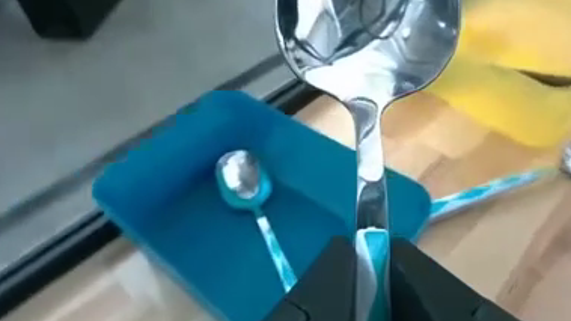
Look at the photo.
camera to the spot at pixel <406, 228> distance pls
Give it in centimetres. 29
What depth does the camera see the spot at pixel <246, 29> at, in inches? 84
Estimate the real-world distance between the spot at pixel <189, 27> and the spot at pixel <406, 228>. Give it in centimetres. 207
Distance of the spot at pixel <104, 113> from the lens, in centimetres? 185
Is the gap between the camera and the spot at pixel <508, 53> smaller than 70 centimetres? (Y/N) Y
